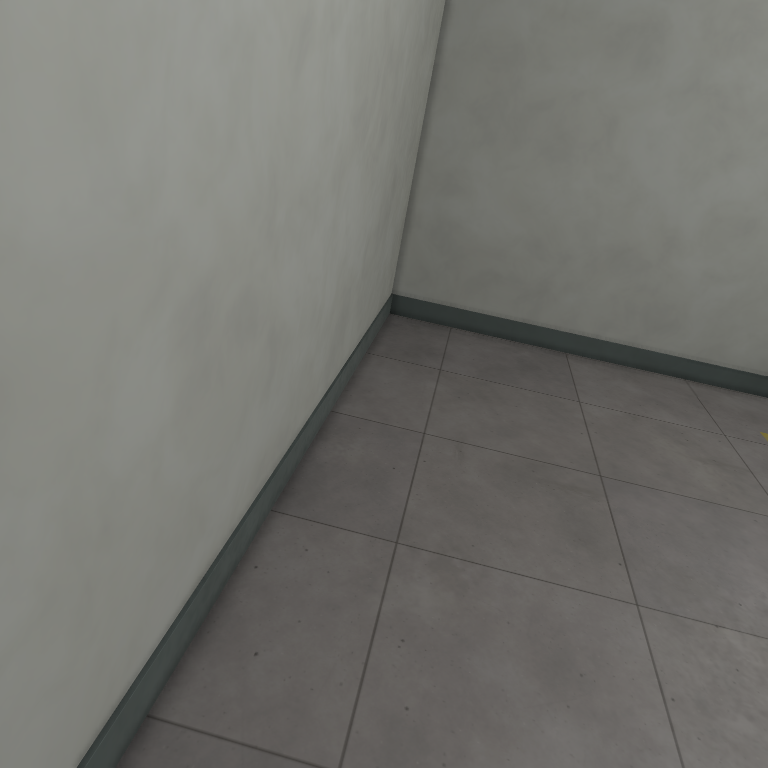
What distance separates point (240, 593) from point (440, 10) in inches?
90.88

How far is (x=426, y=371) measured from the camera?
2.434 metres

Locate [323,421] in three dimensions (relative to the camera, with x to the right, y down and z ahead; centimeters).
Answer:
(-18.9, 11.7, 190.1)

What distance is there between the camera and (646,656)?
4.113ft

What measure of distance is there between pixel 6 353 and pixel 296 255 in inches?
30.86

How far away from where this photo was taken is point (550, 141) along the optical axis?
2.617 metres

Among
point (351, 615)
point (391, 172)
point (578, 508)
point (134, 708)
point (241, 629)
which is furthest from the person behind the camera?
point (391, 172)

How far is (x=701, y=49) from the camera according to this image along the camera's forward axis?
2.397 meters

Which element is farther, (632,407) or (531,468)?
(632,407)

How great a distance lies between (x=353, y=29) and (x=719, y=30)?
1.879 metres

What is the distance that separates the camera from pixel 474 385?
2.389m

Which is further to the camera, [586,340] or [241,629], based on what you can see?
[586,340]

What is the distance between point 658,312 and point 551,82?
112.4cm

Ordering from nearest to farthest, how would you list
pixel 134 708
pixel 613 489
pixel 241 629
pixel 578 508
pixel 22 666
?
1. pixel 22 666
2. pixel 134 708
3. pixel 241 629
4. pixel 578 508
5. pixel 613 489

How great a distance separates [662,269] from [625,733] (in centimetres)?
217.3

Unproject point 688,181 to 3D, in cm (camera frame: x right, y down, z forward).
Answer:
(129.5, -86.2, 258.2)

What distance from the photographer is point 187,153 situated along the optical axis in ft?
2.278

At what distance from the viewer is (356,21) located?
1258mm

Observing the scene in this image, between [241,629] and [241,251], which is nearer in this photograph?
[241,251]

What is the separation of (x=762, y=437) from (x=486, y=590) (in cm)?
168.4

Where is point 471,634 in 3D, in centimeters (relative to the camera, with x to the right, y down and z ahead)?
(17.7, 50.6, 122.6)

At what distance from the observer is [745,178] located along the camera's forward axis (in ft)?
8.336

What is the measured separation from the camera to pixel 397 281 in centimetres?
297.2
